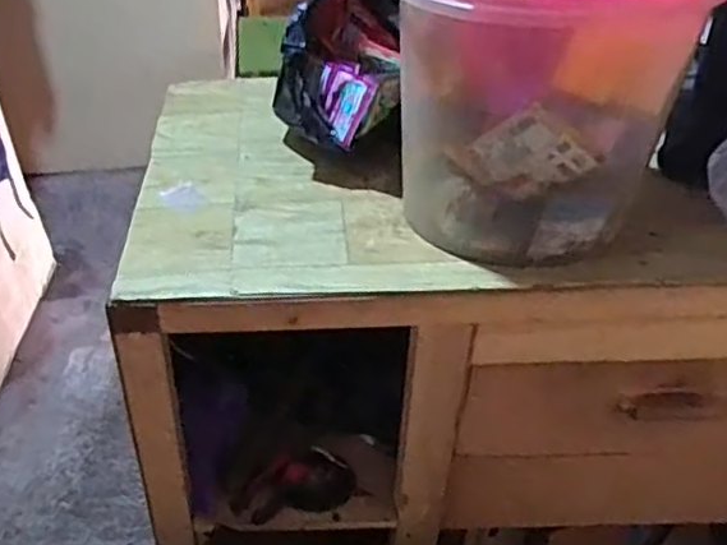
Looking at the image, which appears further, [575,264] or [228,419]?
[228,419]

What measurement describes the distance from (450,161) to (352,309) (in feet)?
0.51

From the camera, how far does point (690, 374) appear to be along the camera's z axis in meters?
0.78

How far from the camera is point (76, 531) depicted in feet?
5.57

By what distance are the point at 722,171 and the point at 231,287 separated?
429mm

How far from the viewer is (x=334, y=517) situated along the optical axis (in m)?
0.86

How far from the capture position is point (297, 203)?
32.09 inches

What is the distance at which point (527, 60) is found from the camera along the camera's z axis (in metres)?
0.63

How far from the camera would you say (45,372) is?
2.15 metres

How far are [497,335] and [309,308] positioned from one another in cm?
17.5

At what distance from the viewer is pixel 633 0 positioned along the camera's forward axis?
1.894 ft

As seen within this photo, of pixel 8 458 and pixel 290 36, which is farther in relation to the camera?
pixel 8 458

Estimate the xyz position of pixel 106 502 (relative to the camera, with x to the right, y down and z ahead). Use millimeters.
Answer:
(-644, 577, 1782)

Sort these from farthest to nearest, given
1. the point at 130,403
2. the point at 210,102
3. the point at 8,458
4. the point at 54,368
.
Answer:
1. the point at 54,368
2. the point at 8,458
3. the point at 210,102
4. the point at 130,403

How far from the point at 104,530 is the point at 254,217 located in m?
1.25

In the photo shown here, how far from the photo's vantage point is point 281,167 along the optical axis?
881mm

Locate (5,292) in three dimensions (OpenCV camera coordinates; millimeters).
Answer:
(-1060, 57, 2110)

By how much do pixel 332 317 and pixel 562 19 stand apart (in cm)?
29.8

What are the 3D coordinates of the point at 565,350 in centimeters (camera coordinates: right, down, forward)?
(18.1, 7.4, 73.0)

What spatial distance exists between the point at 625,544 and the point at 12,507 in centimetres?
142.8

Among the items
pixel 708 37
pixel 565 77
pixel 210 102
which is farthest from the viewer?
pixel 210 102

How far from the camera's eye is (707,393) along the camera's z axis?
799mm

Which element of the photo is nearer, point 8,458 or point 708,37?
point 708,37
